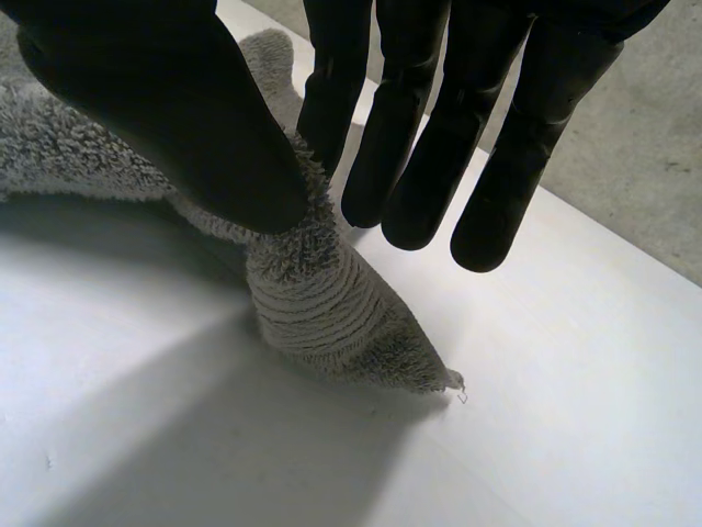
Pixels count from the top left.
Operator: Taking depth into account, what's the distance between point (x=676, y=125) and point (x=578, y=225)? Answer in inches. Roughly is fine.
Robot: about 7 in
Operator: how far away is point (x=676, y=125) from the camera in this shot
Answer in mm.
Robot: about 529 mm
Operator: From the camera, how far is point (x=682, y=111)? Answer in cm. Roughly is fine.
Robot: about 52 cm
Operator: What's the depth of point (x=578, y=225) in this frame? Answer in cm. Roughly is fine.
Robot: about 55 cm
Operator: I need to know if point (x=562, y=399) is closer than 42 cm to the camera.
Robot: yes
